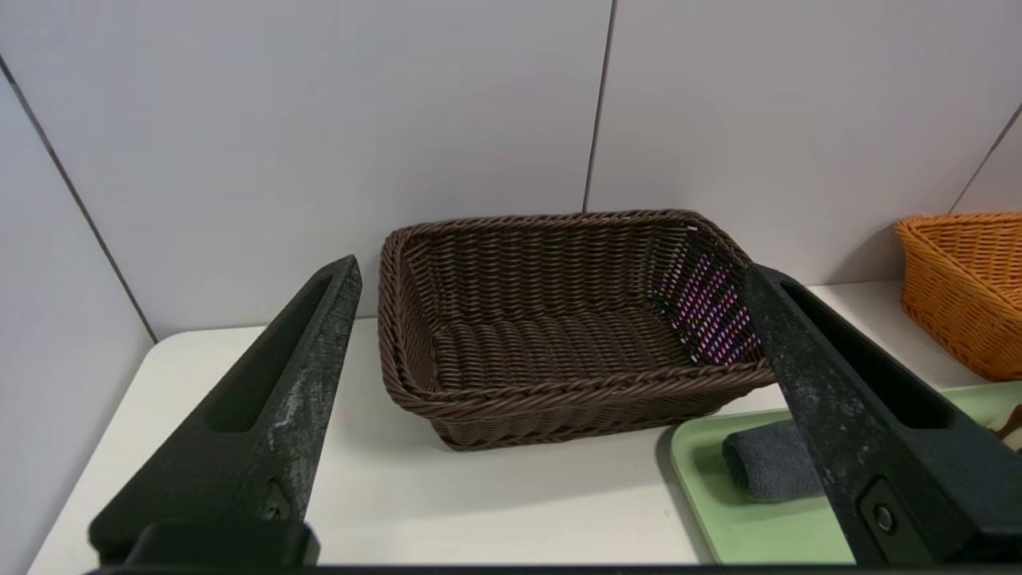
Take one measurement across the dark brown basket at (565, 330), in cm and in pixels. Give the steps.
True size ≈ 18.7 cm
Opposite edges: (564, 216), (584, 435)
Size in pixels = √((584 - 564)² + (435 - 216)²) = 220 px
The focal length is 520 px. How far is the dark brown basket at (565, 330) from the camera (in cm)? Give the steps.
Distance from the camera = focal length · true size / size in pixels = 520 · 18.7 / 220 = 44.2 cm
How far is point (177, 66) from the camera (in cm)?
34.5
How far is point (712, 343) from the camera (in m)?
0.443
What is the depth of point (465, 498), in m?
0.362
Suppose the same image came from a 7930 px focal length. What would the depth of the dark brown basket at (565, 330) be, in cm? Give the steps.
Distance from the camera = focal length · true size / size in pixels = 7930 · 18.7 / 220 = 674.0 cm
